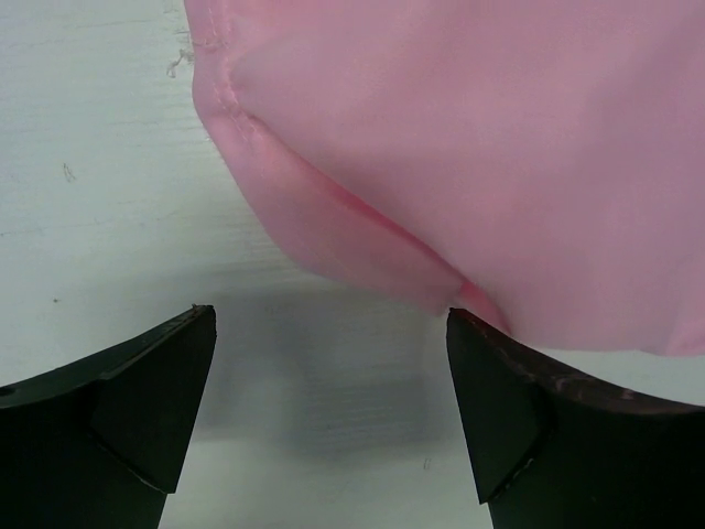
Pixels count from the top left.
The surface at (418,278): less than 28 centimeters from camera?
Yes
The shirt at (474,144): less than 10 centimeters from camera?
No
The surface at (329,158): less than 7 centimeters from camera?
No
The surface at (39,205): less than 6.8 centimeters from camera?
No
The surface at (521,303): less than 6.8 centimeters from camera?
No
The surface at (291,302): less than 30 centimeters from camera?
Yes
